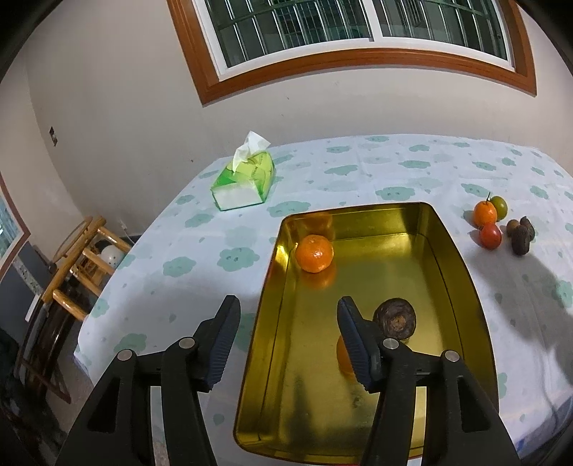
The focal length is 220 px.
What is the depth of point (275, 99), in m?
0.714
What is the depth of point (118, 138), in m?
0.945
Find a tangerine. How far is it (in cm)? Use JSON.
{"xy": [315, 253], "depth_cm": 23.0}
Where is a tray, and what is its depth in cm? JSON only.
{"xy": [301, 411], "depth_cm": 13.9}
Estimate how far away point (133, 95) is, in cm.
74.6
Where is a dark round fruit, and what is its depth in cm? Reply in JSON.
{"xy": [394, 316], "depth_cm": 15.7}
